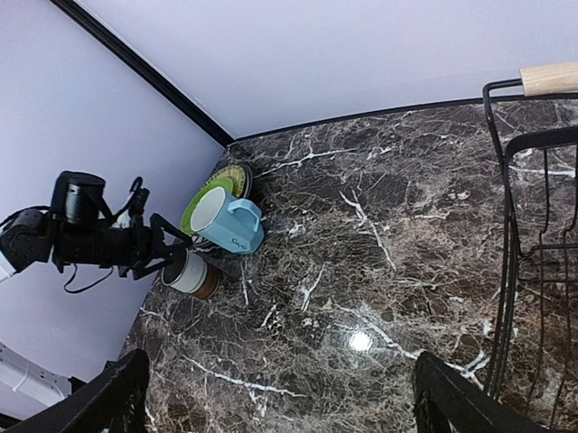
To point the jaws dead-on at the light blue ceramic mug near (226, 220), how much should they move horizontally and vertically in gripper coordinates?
It's 8.4 cm to the left and 11.7 cm down in the gripper's frame.
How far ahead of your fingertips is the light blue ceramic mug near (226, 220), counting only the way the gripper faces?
Looks like 35.4 cm.
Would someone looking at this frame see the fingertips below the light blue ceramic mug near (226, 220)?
Yes.
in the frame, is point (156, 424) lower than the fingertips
Yes.
